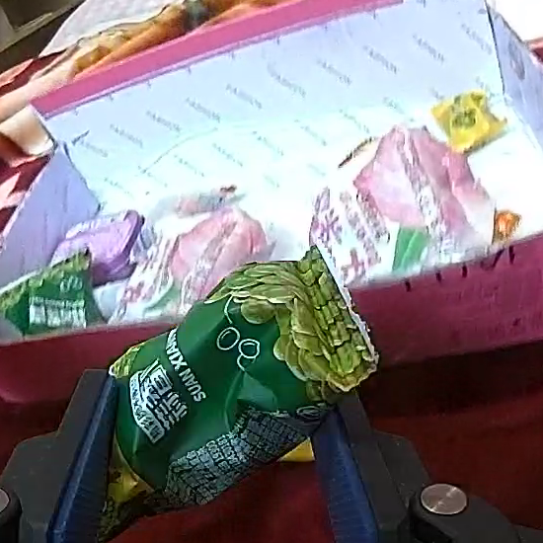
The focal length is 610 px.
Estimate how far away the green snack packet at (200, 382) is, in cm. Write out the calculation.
Actual size ≈ 2.9 cm
Edge pixels: (166, 334), (259, 466)
Size in the image = √((259 - 166)² + (466 - 334)²) = 161 px
Depth = focal length × actual size / size in the image = 610 × 2.9 / 161 = 11.0 cm
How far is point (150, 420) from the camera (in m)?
0.10
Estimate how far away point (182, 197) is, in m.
0.38
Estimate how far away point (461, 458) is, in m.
0.18
